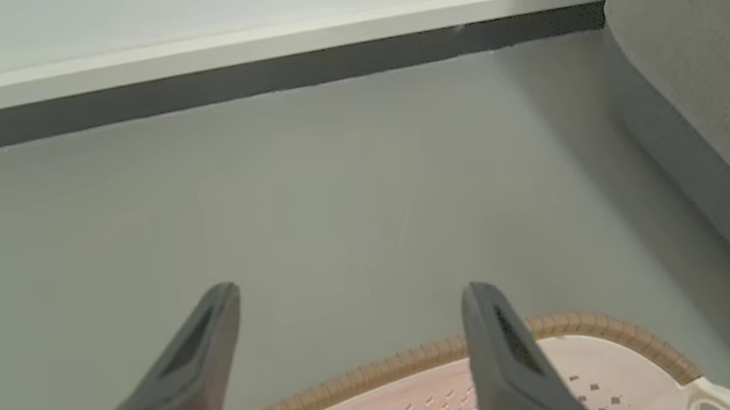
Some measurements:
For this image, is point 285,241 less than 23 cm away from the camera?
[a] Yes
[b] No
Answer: b
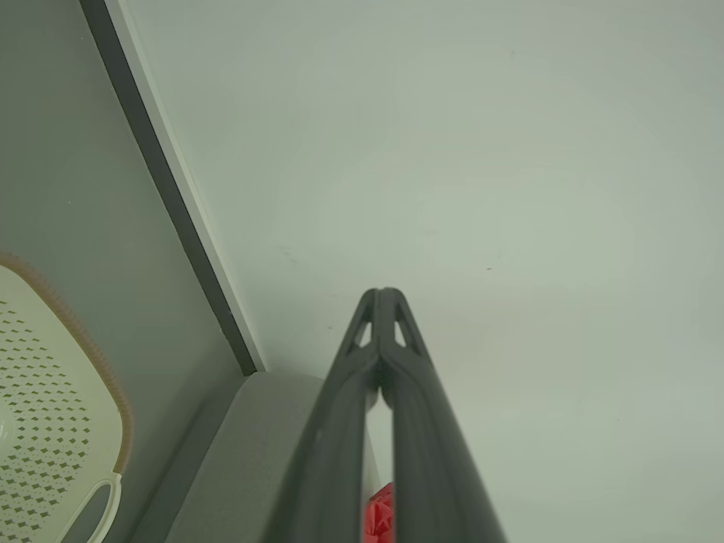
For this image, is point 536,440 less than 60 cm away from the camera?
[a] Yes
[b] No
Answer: b
